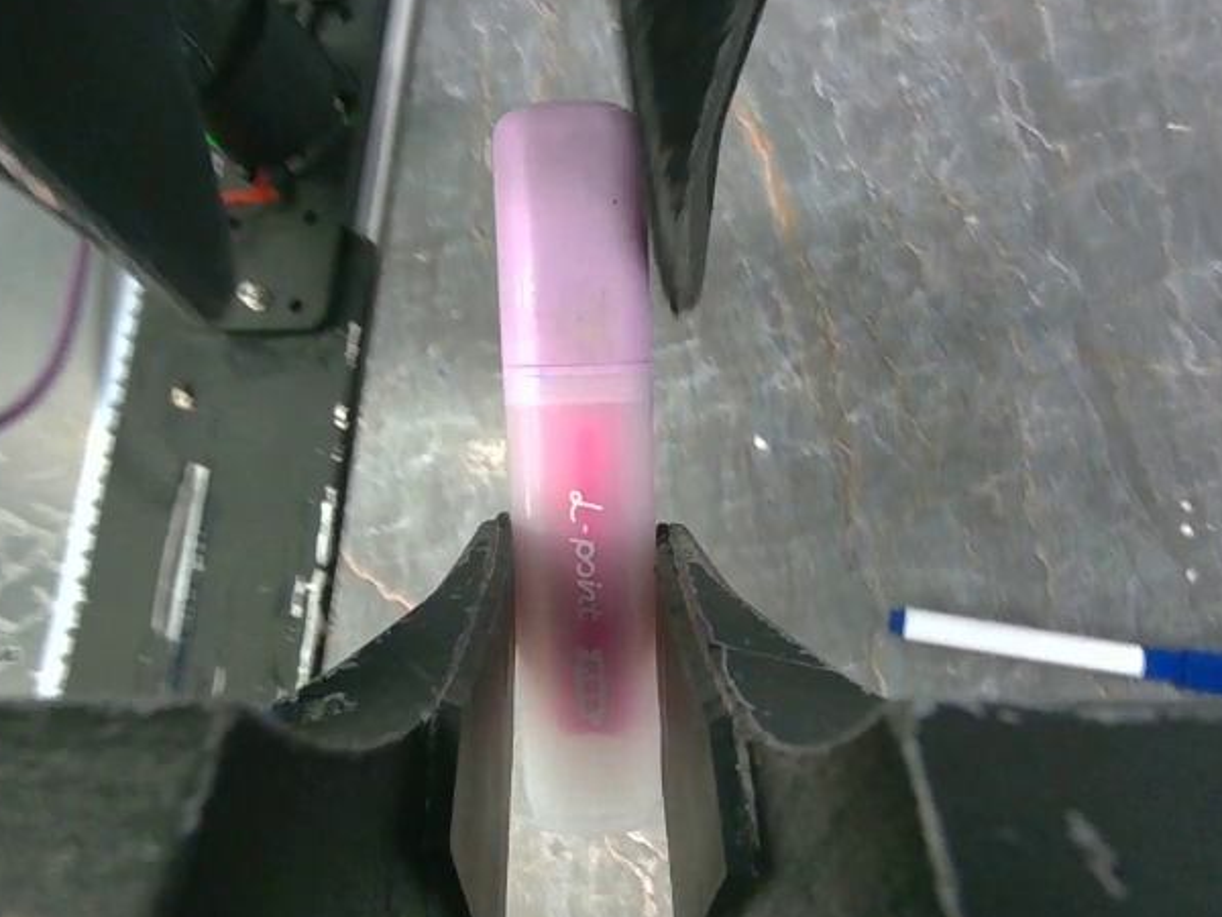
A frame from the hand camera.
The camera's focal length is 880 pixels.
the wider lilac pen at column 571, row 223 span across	22 millimetres
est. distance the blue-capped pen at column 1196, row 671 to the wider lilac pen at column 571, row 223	229 millimetres
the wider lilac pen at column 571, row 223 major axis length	115 millimetres
